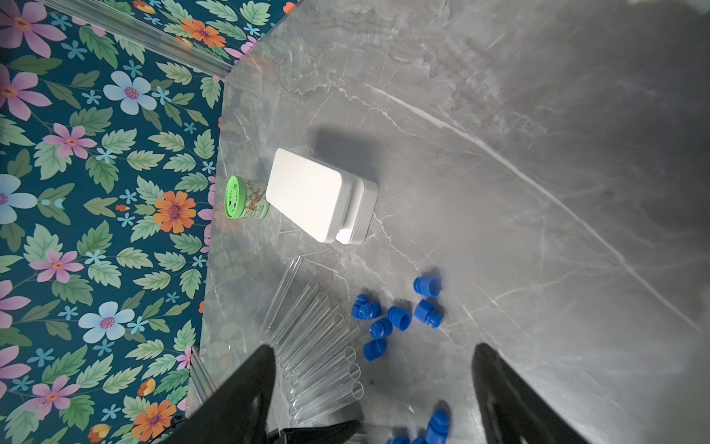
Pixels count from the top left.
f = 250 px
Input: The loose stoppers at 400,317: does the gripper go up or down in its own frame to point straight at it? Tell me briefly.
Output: It's down in the gripper's frame.
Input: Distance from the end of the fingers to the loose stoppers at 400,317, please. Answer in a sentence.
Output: From the fingertips, the distance to the loose stoppers at 400,317 comes to 129 millimetres.
